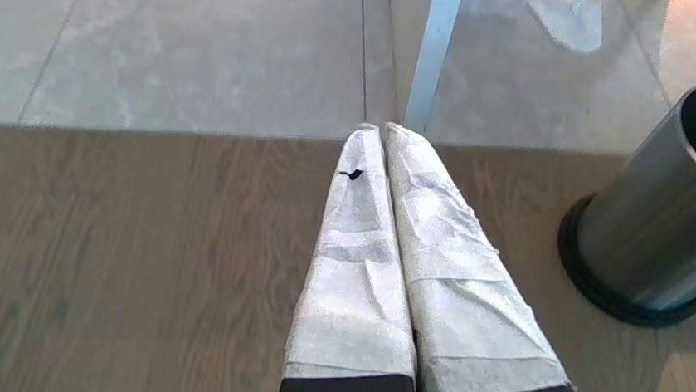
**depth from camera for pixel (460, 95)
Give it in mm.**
1027

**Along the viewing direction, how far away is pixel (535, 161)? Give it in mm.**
957

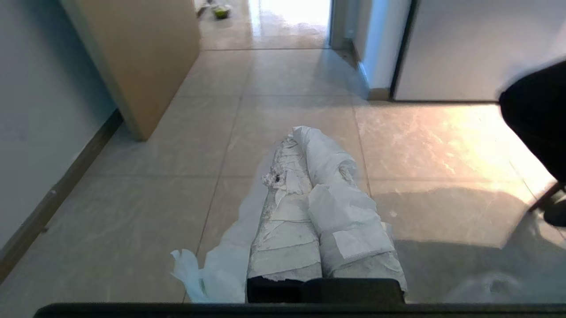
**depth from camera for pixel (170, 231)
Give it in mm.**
1007

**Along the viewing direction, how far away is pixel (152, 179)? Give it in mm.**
1184

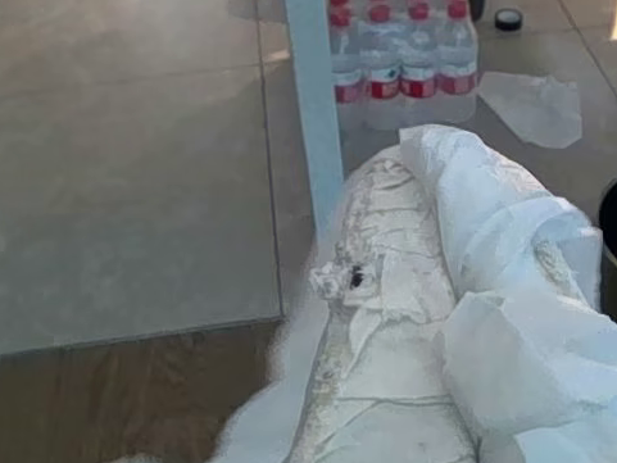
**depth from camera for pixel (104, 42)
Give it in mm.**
1659

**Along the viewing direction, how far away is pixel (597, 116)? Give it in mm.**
1358

